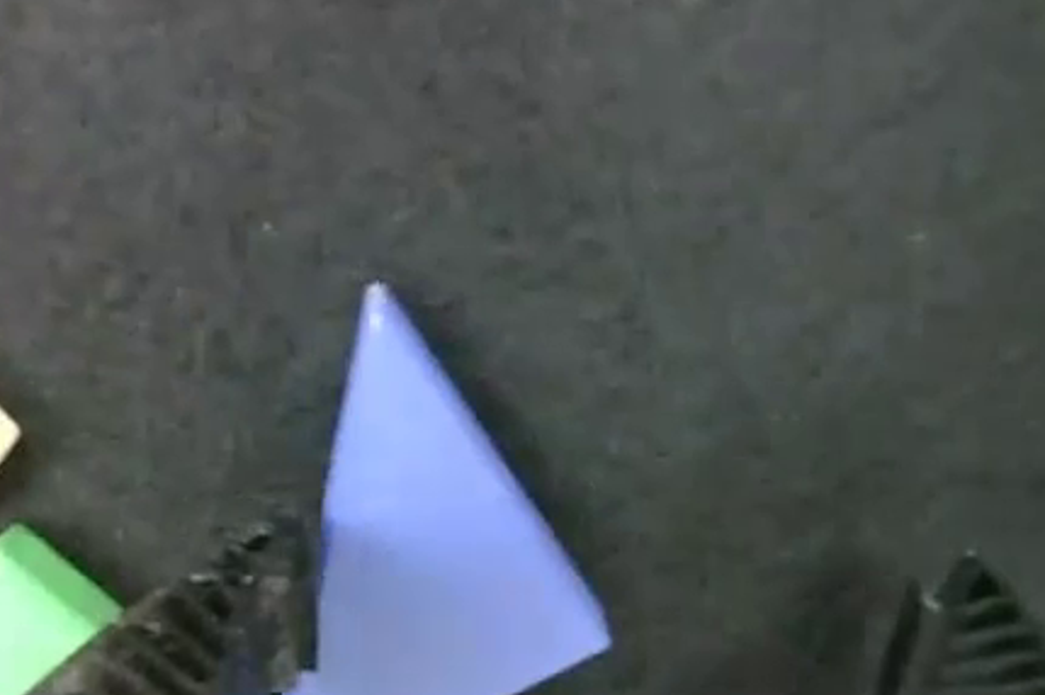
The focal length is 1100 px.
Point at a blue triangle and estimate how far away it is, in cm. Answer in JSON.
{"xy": [455, 603], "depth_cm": 11.6}
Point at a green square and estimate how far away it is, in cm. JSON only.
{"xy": [18, 613], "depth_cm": 12.0}
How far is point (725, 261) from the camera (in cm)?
11.6
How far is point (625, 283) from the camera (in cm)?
11.7
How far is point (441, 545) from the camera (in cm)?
11.5
